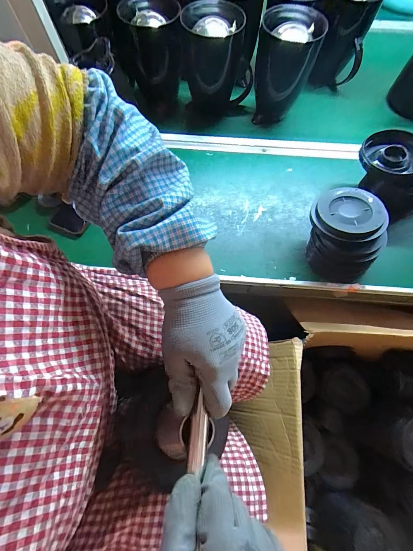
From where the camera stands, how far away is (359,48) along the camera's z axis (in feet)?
2.151

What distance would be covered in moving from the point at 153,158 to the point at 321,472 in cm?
82.6

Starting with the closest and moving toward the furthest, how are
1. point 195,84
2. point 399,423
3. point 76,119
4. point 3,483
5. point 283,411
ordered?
point 3,483 → point 76,119 → point 283,411 → point 399,423 → point 195,84

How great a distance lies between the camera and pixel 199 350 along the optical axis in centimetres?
24.0

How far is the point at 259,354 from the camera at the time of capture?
1.316 ft

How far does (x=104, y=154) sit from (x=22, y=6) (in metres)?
0.412

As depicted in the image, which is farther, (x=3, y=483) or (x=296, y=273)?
(x=296, y=273)

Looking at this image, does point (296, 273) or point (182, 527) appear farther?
point (296, 273)

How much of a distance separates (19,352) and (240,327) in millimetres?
189

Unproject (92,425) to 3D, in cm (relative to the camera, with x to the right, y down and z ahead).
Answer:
(-10.5, 13.9, 24.7)

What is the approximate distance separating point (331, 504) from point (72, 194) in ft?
2.680

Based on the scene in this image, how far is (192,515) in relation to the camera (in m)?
0.207

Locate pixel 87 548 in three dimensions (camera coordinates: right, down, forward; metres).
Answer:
(-0.127, 0.292, 0.285)

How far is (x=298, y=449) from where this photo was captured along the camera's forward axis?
1.444 ft

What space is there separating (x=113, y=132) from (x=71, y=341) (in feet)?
0.638

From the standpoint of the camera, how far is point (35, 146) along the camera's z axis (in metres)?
0.209

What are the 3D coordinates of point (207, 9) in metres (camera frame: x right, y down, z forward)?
(0.002, -0.559, 0.558)

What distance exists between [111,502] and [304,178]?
2.209ft

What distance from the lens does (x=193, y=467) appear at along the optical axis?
0.238m

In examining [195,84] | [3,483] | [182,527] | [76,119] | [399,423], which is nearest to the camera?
[3,483]

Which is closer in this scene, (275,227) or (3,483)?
(3,483)

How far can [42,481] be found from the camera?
0.200 meters

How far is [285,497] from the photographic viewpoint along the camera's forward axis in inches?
16.59
